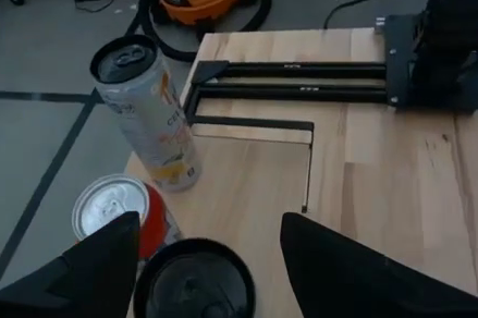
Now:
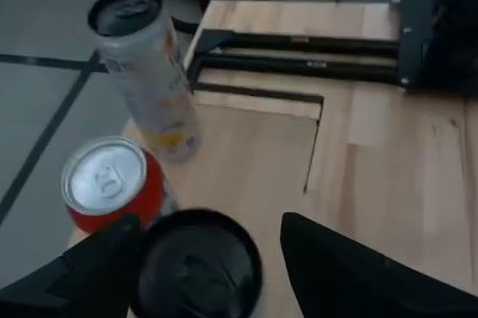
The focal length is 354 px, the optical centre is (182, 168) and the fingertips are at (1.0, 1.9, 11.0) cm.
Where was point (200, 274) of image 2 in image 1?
[200, 298]
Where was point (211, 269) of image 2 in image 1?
[211, 293]
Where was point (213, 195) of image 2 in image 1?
[213, 224]
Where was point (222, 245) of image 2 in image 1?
[220, 271]
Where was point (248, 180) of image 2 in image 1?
[247, 206]
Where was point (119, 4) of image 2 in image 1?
[117, 54]
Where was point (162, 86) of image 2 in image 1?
[161, 123]
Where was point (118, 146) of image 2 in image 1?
[122, 182]
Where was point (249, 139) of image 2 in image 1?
[246, 167]
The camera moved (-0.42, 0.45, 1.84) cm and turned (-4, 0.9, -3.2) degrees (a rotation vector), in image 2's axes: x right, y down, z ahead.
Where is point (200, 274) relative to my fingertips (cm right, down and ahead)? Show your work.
Same point in image 1: (200, 298)
Lens distortion: small, but the parallax is too slight for a reliable depth
Depth ≈ 13.5 cm
Right of the camera = (x - centre x) · depth / focal length = (200 - 182) · 13.5 / 354 = 0.7 cm
Down from the camera = (y - centre y) · depth / focal length = (274 - 168) · 13.5 / 354 = 4.0 cm
Offset = (right, down, depth) - fingertips = (0.7, 4.0, 13.5) - (1.0, 1.9, 11.0) = (-0.3, 2.1, 2.5) cm
Between the fingers? no
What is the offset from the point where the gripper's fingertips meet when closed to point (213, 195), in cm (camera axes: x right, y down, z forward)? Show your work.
Same point in image 1: (213, 224)
Lens distortion: small
With the camera's turn undone = (213, 224) rotated by (4, -0.9, 3.2) degrees = (205, 200)
Parallax in x = 205 - 213 = -8 px, too small to triangulate
Depth ≈ 32.4 cm
Right of the camera = (x - centre x) · depth / focal length = (213 - 182) · 32.4 / 354 = 2.8 cm
Down from the camera = (y - centre y) · depth / focal length = (195 - 168) · 32.4 / 354 = 2.5 cm
Offset = (right, down, depth) - fingertips = (2.8, 2.5, 32.4) - (1.0, 1.9, 11.0) = (1.8, 0.6, 21.4) cm
Between the fingers? no
